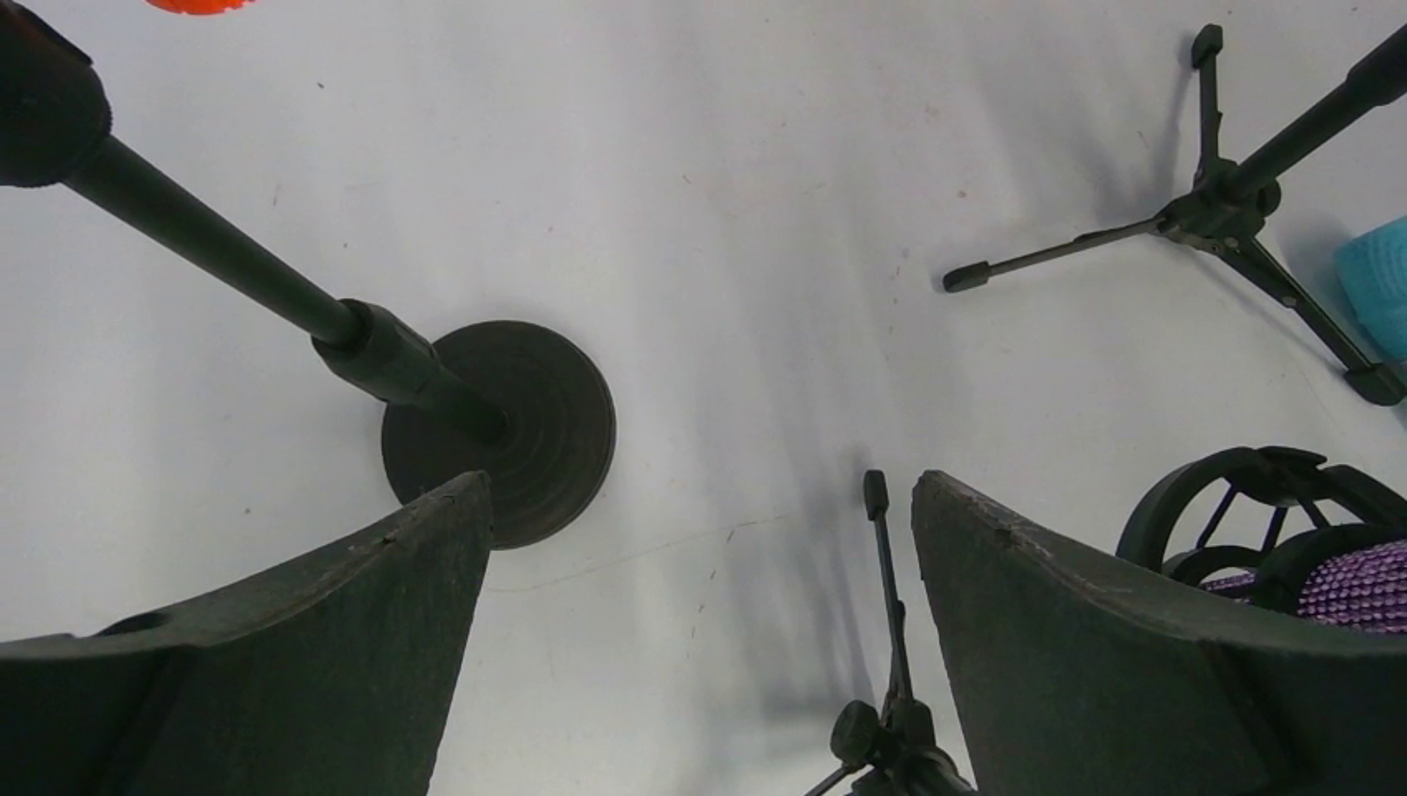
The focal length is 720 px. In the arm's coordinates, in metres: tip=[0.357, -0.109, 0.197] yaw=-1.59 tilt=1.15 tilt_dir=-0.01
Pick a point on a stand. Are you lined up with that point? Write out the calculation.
Stand: at (1213, 219)
Going straight down, the gripper lands at: (717, 552)
Error right in the image ≈ 0.231 m
Error up in the image ≈ 0.145 m
Image right, in the arm's axes = (cos(yaw), sin(yaw)) = (cos(-1.59), sin(-1.59)) = (-0.019, -1.000)
Image up, in the arm's axes = (-sin(yaw), cos(yaw)) = (1.000, -0.019)
Move = error right * image right + error up * image up = 0.231 * (-0.019, -1.000) + 0.145 * (1.000, -0.019) = (0.141, -0.234) m
Target = tip + move = (0.357, -0.109) + (0.141, -0.234) = (0.498, -0.343) m
Length of the move = sqrt(0.141^2 + (-0.234)^2) = 0.273 m
Lined up (within 0.02 m)? 0.273 >= 0.02, so no
